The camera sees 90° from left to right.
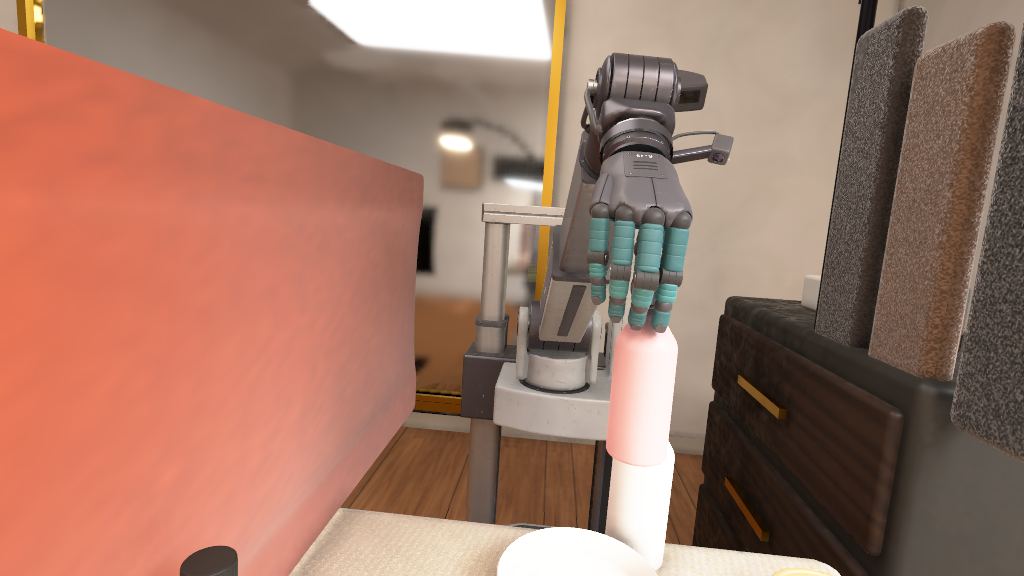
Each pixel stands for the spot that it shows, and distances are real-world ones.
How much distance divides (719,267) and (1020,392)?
6.652 ft

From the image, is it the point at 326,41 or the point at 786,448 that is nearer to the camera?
the point at 786,448

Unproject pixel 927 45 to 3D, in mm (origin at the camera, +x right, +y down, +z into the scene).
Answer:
(1773, -1035, 2179)

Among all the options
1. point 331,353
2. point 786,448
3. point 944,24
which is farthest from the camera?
point 944,24

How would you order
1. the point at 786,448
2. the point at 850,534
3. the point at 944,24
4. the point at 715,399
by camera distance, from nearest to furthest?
the point at 850,534
the point at 786,448
the point at 715,399
the point at 944,24

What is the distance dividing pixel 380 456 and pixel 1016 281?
2388 millimetres

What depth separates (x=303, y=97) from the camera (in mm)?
2642

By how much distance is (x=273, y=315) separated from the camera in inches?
18.72

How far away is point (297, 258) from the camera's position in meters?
0.52

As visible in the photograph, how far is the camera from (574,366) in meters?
1.10

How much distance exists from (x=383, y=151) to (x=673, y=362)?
8.152 feet

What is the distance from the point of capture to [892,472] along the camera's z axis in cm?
83.6

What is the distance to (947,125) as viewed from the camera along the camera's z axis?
799 mm

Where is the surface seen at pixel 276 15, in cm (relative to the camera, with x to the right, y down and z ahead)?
(-119.9, -138.7, 259.9)

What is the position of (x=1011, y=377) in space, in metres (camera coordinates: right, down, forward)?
(0.643, 0.115, 0.658)

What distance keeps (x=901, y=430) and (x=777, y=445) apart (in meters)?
0.41

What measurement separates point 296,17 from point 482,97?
1.03 metres

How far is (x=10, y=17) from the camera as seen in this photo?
9.040ft

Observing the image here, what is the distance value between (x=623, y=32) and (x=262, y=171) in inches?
96.70

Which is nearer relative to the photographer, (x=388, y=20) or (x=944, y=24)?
(x=944, y=24)

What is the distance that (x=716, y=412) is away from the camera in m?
1.66

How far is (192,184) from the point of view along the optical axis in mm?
387

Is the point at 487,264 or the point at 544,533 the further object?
the point at 487,264
